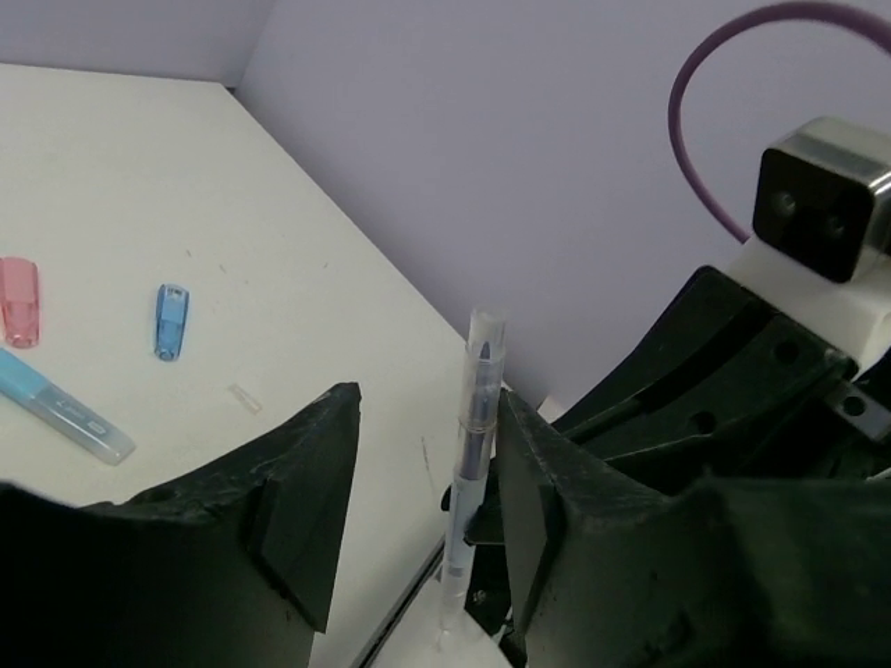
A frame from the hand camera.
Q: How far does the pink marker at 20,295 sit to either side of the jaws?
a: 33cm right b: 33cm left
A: b: 33cm left
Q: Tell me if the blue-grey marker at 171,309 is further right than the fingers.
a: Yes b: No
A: b: No
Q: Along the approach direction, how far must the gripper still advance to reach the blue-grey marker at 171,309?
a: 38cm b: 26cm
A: b: 26cm
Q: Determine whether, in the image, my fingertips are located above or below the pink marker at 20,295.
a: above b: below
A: b: below
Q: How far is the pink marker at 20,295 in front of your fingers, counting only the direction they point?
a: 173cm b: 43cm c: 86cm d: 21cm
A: d: 21cm
